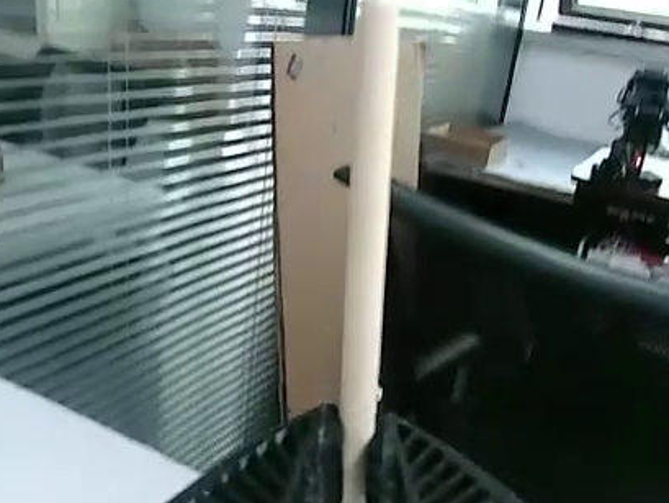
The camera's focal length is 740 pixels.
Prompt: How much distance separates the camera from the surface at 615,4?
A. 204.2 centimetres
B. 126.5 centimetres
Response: A

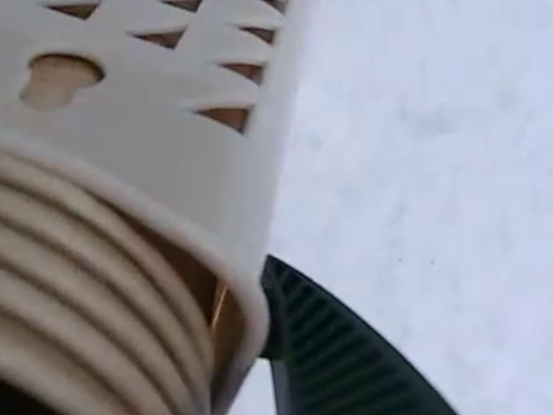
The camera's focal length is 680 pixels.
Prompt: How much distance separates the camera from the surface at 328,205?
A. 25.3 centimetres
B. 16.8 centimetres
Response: A

